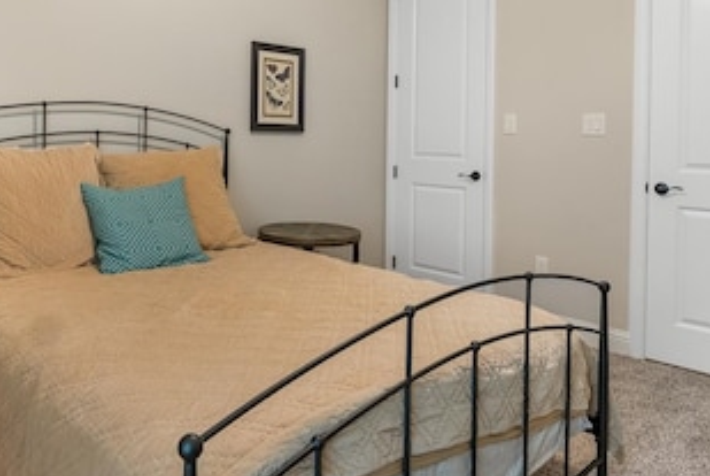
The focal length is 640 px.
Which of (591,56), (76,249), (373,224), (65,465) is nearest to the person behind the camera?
(65,465)

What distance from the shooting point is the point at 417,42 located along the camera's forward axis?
4.17 metres

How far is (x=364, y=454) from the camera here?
1.32 m

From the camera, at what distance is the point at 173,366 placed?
4.70 ft

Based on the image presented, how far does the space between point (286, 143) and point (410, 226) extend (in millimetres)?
1087

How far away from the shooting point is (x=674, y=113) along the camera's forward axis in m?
3.28

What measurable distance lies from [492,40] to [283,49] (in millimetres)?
1252

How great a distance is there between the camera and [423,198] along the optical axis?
169 inches

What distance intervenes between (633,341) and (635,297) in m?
0.23

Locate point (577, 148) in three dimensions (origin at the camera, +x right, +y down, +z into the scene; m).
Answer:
(1.19, -0.51, 3.60)

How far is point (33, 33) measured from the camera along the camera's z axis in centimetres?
255

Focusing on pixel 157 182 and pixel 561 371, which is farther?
pixel 157 182

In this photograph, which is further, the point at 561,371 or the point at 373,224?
the point at 373,224

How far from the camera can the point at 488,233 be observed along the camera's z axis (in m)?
3.98

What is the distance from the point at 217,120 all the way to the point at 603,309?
215cm

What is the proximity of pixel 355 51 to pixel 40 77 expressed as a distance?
2109mm

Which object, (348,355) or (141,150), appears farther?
(141,150)

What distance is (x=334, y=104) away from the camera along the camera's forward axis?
404 cm

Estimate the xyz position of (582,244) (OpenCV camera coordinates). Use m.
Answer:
(1.20, 0.01, 3.65)

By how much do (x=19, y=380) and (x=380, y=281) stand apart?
47.2 inches

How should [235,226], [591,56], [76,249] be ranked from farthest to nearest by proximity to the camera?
[591,56], [235,226], [76,249]

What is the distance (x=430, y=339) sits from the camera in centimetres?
168

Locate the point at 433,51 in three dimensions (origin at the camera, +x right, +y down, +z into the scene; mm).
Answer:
(488, -1215, 4101)
